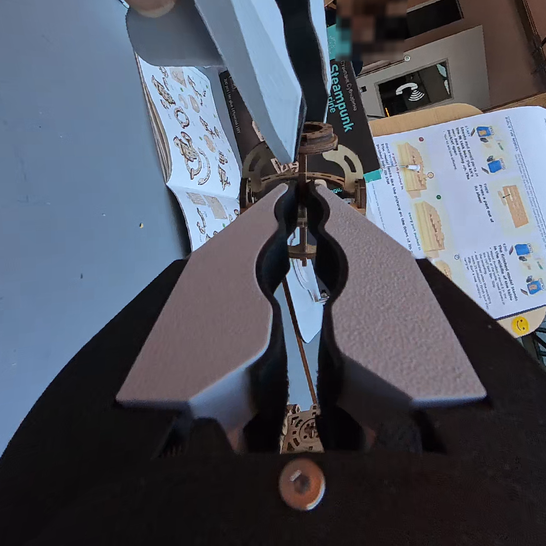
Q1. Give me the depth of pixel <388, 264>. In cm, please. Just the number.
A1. 9.1

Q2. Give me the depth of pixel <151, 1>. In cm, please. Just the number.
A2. 11.7

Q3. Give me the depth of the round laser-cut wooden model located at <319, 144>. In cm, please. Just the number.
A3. 14.3

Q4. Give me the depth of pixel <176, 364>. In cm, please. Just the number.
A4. 7.6

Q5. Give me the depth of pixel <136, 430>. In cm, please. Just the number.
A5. 6.7

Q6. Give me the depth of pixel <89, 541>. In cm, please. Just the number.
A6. 5.3

